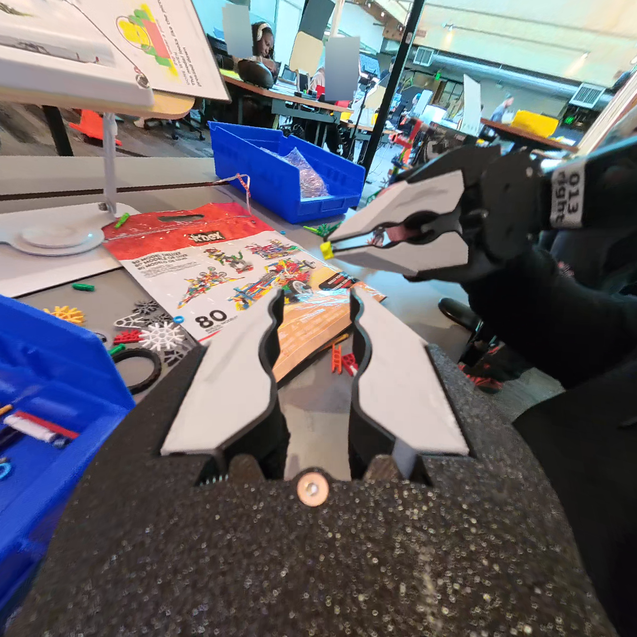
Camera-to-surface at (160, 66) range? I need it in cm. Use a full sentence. Measured from the camera, the surface at (160, 66) is 29.3 cm away.
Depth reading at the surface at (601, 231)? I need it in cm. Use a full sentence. Along the camera's viewing axis, the surface at (601, 231) is 82.4 cm out.
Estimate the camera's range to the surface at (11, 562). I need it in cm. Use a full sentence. From where the picture was taken, the surface at (11, 562) is about 11.1 cm away.
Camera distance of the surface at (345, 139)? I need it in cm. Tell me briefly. The depth of the surface at (345, 139) is 302.7 cm.
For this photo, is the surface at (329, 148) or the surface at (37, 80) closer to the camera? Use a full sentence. Measured from the camera, the closer of the surface at (329, 148) and the surface at (37, 80) is the surface at (37, 80).
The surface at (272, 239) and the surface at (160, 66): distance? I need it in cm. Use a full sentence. The distance separating the surface at (272, 239) and the surface at (160, 66) is roughly 23.4 cm.
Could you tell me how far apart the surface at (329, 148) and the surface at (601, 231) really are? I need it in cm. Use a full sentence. The surface at (601, 231) lies at a distance from the surface at (329, 148) of about 307.6 cm.
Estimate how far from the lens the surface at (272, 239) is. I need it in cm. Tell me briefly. The camera depth at the surface at (272, 239) is 45.4 cm.
